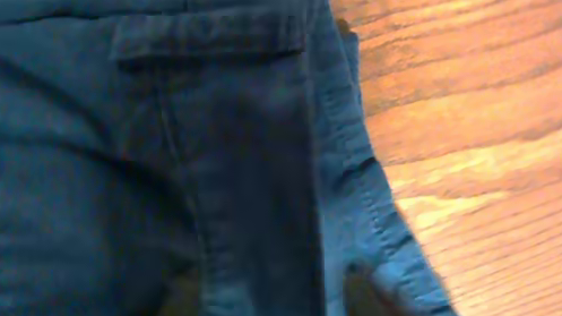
Any trousers in view?
yes

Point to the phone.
This photo doesn't show any phone.

